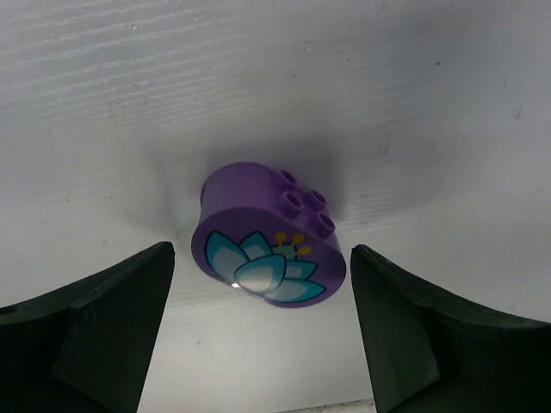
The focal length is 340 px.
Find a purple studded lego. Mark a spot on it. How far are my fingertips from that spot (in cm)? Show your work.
Where the fingertips would meet: pixel (259, 250), depth ≈ 14.9 cm
Purple studded lego: pixel (264, 240), depth ≈ 11.6 cm
Ahead = object depth − fingertip depth = 11.6 − 14.9 = -3.3 cm
Right of the fingertips ≈ 0.3 cm
Down from the fingertips ≈ -0.7 cm
Total distance = √(ahead² + right² + down²) = √((-3.3)² + 0.3² + (-0.7)²) = 3.4 cm
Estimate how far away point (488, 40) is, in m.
0.12
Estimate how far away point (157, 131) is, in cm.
12.6
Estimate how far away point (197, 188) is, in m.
0.14
